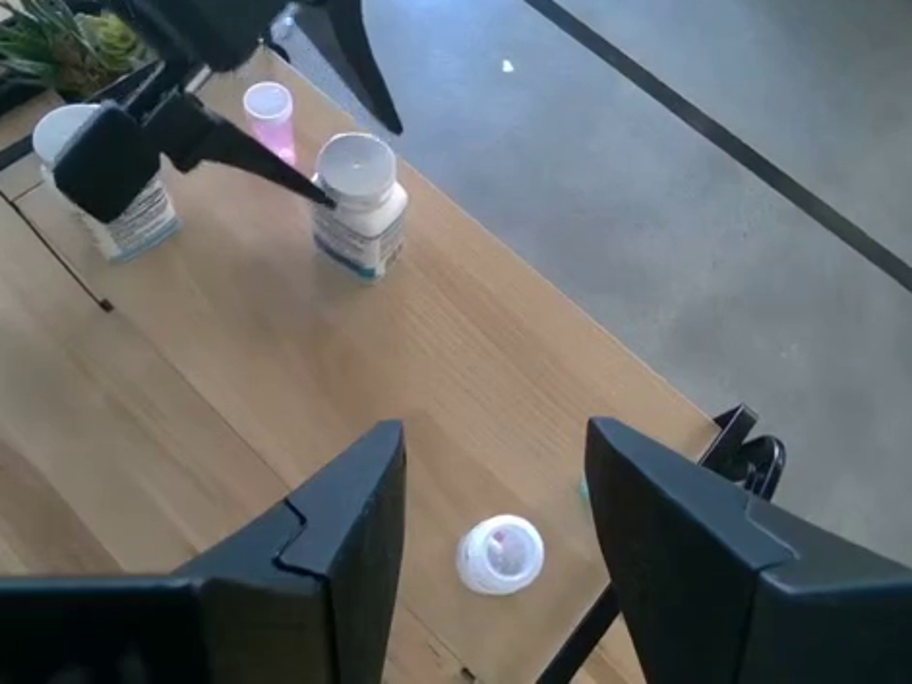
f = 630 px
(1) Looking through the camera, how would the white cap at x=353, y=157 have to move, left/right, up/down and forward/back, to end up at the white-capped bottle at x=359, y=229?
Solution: 0.1 centimeters right; 3.3 centimeters down; 1.6 centimeters forward
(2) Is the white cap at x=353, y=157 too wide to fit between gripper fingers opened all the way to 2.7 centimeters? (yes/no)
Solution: Yes
